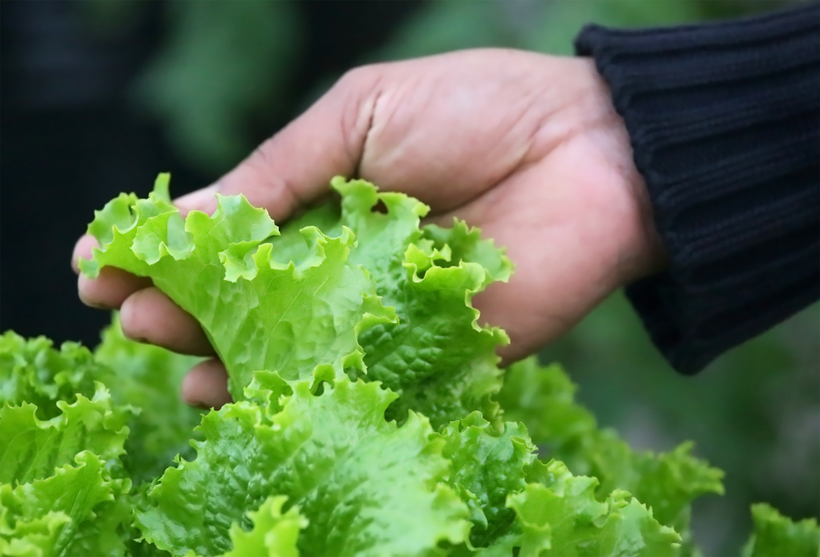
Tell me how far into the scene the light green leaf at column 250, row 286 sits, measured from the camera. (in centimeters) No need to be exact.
36
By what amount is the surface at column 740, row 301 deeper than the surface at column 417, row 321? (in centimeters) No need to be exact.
10
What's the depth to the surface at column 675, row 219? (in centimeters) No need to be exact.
44
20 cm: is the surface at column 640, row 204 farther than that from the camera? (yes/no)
yes
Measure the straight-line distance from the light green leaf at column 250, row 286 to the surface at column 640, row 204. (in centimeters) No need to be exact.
16
